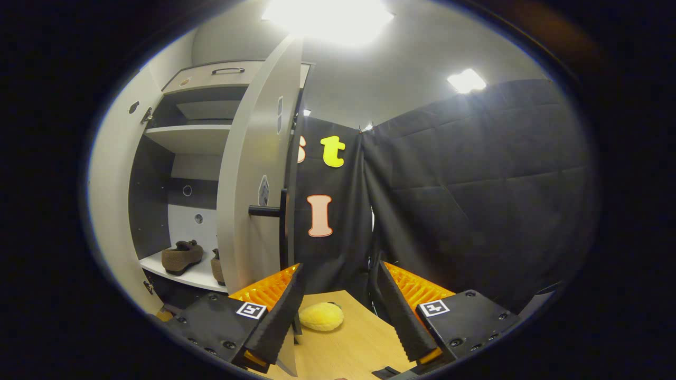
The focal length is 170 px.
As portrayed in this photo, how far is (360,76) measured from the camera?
4.120 feet

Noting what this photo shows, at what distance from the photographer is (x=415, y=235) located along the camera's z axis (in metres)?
0.798

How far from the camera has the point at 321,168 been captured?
1.125 meters

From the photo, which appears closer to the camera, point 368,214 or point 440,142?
point 440,142

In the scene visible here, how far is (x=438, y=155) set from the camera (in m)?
0.705

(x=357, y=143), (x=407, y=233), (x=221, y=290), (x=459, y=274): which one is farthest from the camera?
(x=357, y=143)

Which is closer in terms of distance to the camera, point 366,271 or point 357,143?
point 366,271

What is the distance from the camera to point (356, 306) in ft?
2.373

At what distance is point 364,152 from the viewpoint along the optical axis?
3.978ft

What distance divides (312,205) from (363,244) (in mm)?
455

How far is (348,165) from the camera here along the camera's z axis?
1214 millimetres

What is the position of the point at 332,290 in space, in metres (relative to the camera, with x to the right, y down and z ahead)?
(-0.046, 0.780, 1.028)

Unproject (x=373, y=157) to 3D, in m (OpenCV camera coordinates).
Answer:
(0.237, -0.292, 1.124)

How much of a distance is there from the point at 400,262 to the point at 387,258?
0.123 meters

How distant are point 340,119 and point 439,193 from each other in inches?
38.40

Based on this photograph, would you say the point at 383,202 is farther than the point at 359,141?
No

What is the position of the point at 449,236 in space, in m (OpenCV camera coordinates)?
(0.498, 0.218, 0.620)

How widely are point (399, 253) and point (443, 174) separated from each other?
53.1 cm

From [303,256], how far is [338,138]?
3.232 ft

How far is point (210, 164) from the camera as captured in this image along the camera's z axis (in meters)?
0.494

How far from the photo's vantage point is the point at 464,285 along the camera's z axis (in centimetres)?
48.7

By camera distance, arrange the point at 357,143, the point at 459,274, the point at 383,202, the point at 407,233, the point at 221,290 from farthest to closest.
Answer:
the point at 357,143 → the point at 383,202 → the point at 407,233 → the point at 459,274 → the point at 221,290

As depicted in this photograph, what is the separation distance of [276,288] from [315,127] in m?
1.208
